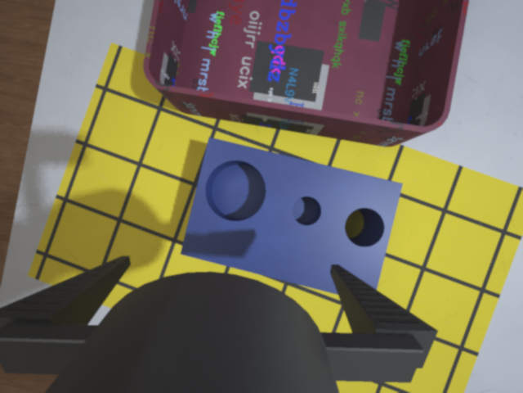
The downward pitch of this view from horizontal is 88°.
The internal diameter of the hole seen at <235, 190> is 2 inches.
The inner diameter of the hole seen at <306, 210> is 1 inch.
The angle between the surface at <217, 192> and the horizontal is 0°.
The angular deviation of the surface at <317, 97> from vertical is 90°.
